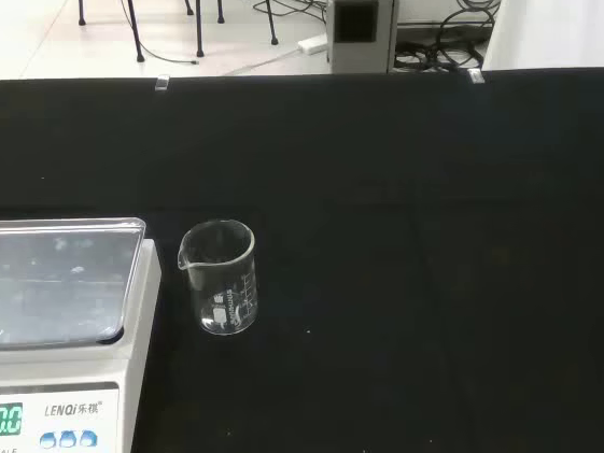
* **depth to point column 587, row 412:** 0.578 metres
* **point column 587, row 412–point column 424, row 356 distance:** 0.146 metres
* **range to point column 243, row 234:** 0.635 metres
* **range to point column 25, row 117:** 0.959 metres
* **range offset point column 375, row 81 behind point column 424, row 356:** 0.412 metres
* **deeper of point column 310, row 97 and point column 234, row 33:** Point column 234, row 33
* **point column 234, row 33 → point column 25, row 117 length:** 1.771 metres
